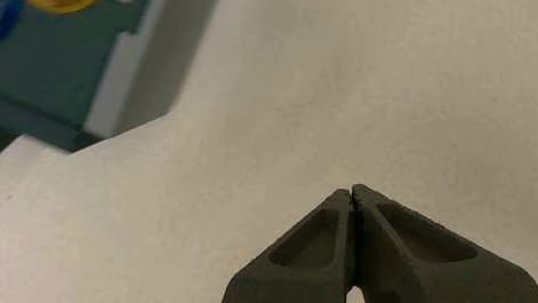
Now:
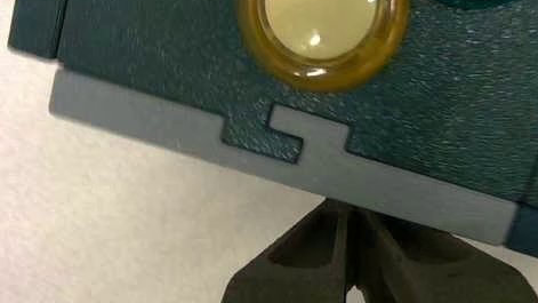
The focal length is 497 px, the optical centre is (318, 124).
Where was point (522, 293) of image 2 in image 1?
on the gripper
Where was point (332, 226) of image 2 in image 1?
on the gripper
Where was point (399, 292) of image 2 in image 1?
on the gripper
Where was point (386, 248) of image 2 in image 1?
on the gripper
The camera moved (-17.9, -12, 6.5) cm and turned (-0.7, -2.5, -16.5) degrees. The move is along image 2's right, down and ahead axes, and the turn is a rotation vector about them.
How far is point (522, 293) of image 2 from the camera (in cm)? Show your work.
Match in image 1: it moves with the camera, so can't triangulate
Depth ≈ 7.6 cm
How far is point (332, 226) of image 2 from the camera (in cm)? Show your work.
Match in image 1: it moves with the camera, so can't triangulate
Depth ≈ 10.7 cm
